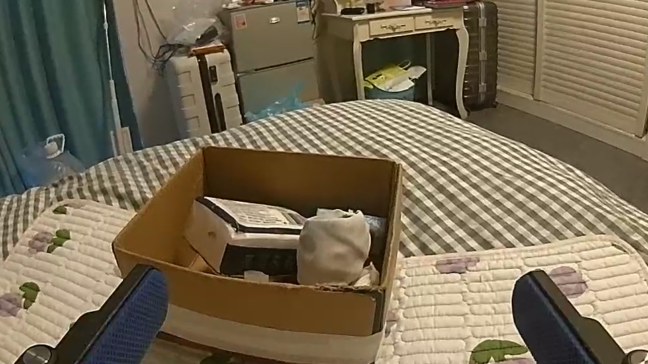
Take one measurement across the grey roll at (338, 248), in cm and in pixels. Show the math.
Actual span ≈ 6.3 cm
Edges: (297, 248), (371, 248)
Span in the image = 371 - 297 = 74 px
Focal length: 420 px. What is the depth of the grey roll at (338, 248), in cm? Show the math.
Depth = focal length * actual span / span in the image = 420 * 6.3 / 74 = 35.8 cm
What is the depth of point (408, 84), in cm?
229.0
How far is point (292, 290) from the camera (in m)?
0.263
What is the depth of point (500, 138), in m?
0.620
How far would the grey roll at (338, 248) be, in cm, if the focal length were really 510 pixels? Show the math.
Depth = focal length * actual span / span in the image = 510 * 6.3 / 74 = 43.4 cm
